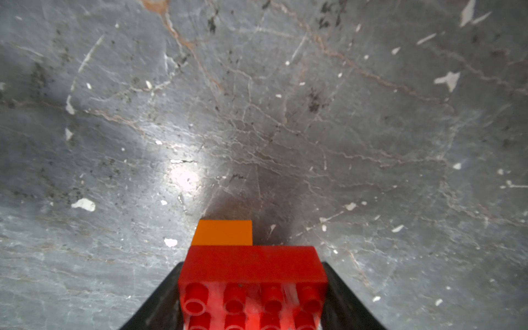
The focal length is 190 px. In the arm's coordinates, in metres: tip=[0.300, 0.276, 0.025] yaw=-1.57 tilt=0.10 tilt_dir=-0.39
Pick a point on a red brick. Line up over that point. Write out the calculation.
Red brick: pixel (251, 265)
Where the gripper would land: (256, 271)
Offset right in the image ≈ -0.003 m
Offset up in the image ≈ 0.013 m
Image right, in the arm's axes = (cos(yaw), sin(yaw)) = (cos(-1.57), sin(-1.57)) = (0.001, -1.000)
Image up, in the arm's axes = (-sin(yaw), cos(yaw)) = (1.000, 0.001)
Move = offset right · image right + offset up · image up = -0.003 · (0.001, -1.000) + 0.013 · (1.000, 0.001) = (0.013, 0.003) m
Goal = tip + move = (0.300, 0.276) + (0.013, 0.003) = (0.313, 0.279) m
Distance to move = √(0.013² + 0.003²) = 0.013 m
Lined up before moving (within 0.02 m)? 0.013 < 0.02, so yes
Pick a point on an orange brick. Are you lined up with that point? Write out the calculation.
Orange brick: pixel (223, 232)
Where the gripper would land: (256, 271)
Offset right in the image ≈ -0.018 m
Offset up in the image ≈ 0.013 m
Image right, in the arm's axes = (cos(yaw), sin(yaw)) = (cos(-1.57), sin(-1.57)) = (0.001, -1.000)
Image up, in the arm's axes = (-sin(yaw), cos(yaw)) = (1.000, 0.001)
Move = offset right · image right + offset up · image up = -0.018 · (0.001, -1.000) + 0.013 · (1.000, 0.001) = (0.013, 0.018) m
Goal = tip + move = (0.300, 0.276) + (0.013, 0.018) = (0.313, 0.294) m
Distance to move = √(0.013² + 0.018²) = 0.022 m
Lined up (within 0.02 m)? 0.022 ≥ 0.02, so no
